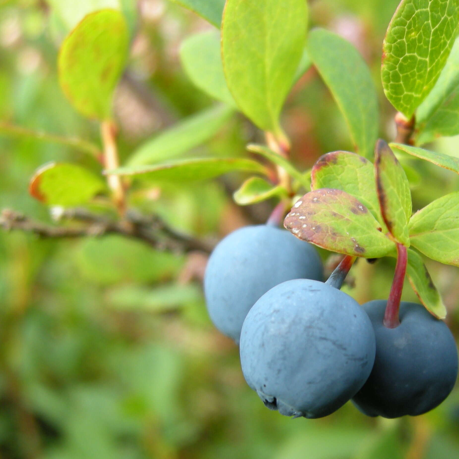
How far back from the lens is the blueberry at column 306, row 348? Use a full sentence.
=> The blueberry at column 306, row 348 is at a depth of 2.1 inches.
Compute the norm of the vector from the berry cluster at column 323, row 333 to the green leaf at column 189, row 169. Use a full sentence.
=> Taking depth into account, the berry cluster at column 323, row 333 and the green leaf at column 189, row 169 are 0.8 inches apart.
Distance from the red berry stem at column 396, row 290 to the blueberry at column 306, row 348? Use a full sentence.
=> distance from the blueberry at column 306, row 348 to the red berry stem at column 396, row 290 is roughly 0.3 inches
